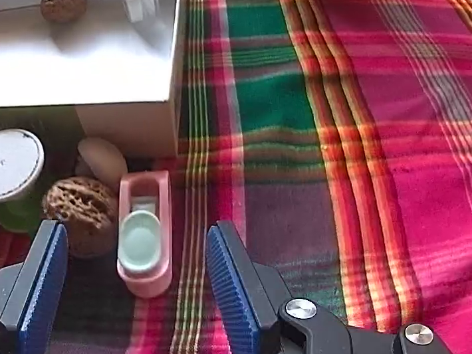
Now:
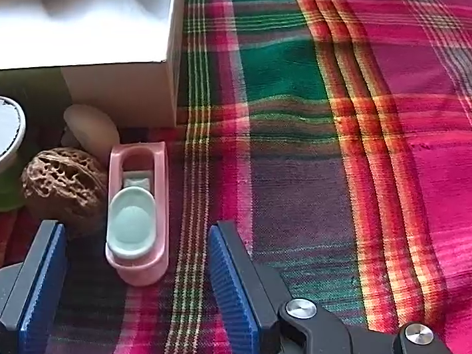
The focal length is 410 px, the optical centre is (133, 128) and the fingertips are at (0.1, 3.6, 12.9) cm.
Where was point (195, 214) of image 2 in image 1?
[195, 234]
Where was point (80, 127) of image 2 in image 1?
[93, 158]
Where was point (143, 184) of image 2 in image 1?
[150, 208]
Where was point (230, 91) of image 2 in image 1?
[226, 123]
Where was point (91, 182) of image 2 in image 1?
[104, 208]
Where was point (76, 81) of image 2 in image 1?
[88, 117]
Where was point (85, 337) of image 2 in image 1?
[98, 343]
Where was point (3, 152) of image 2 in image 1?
[24, 181]
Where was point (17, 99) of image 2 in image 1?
[35, 132]
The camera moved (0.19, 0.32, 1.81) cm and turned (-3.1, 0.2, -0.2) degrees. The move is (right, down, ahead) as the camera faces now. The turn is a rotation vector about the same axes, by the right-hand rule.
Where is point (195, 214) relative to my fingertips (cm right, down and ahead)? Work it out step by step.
Same point in image 1: (195, 234)
Lens distortion: small
Without the rotation = (195, 234) rotated by (3.1, -0.2, 0.2) degrees = (192, 211)
Disparity in x = 192 - 195 = -3 px, too small to triangulate
Depth by eye ~ 13.6 cm
Right of the camera = (x - centre x) * depth / focal length = (195 - 133) * 13.6 / 410 = 2.1 cm
Down from the camera = (y - centre y) * depth / focal length = (214 - 128) * 13.6 / 410 = 2.9 cm
Offset = (right, down, depth) - fingertips = (2.1, 2.9, 13.6) - (0.1, 3.6, 12.9) = (2.0, -0.7, 0.7) cm
Is that point where the fingertips would close? maybe
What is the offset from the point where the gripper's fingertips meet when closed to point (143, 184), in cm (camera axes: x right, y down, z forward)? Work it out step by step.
Same point in image 1: (150, 208)
Lens distortion: small
Without the rotation = (150, 208) rotated by (3.1, -0.2, 0.2) degrees = (148, 185)
Disparity in x = 148 - 143 = 5 px, too small to triangulate
Depth by eye ~ 12.5 cm
Right of the camera = (x - centre x) * depth / focal length = (143 - 133) * 12.5 / 410 = 0.3 cm
Down from the camera = (y - centre y) * depth / focal length = (184 - 128) * 12.5 / 410 = 1.7 cm
Offset = (right, down, depth) - fingertips = (0.3, 1.7, 12.5) - (0.1, 3.6, 12.9) = (0.2, -1.9, -0.4) cm
Is that point where the fingertips would close? no
